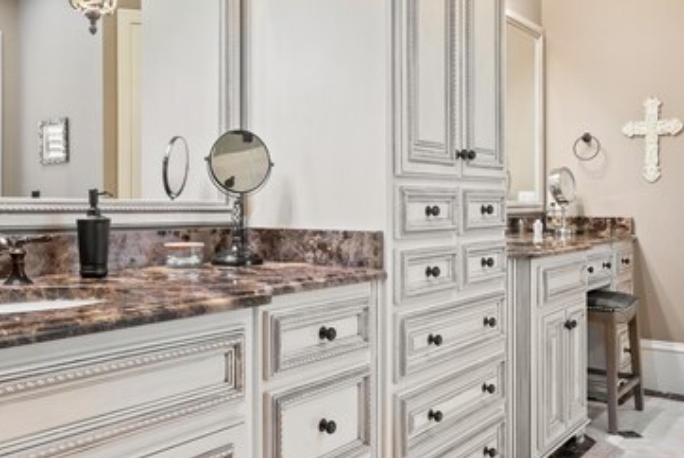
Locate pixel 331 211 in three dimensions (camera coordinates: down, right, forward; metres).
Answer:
(-0.06, -0.03, 2.03)

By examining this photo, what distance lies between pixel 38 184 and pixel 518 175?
2.83 metres

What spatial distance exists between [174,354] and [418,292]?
0.94 metres

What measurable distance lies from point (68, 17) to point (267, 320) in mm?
1029

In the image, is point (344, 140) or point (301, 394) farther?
point (344, 140)

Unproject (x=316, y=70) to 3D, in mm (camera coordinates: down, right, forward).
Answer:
(-485, -80, 2051)

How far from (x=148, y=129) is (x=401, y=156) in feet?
2.53

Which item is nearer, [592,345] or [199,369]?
[199,369]

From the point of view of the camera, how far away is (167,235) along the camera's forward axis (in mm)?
2053

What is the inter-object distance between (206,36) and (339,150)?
60cm

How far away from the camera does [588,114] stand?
410 centimetres

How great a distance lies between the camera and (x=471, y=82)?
233 centimetres

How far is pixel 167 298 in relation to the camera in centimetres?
135

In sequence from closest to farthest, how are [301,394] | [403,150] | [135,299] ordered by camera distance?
[135,299]
[301,394]
[403,150]

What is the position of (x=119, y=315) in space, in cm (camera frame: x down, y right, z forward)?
(15, -39, 117)

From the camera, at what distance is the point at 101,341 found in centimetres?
117

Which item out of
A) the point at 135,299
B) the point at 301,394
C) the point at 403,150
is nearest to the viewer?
the point at 135,299

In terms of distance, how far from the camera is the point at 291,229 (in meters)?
2.11

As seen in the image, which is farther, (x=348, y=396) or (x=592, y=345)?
(x=592, y=345)

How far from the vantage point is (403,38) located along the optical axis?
195 centimetres

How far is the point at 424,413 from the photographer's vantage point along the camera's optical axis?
2098mm

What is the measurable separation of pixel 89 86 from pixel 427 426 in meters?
1.43

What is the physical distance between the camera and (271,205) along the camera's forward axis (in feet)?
7.09
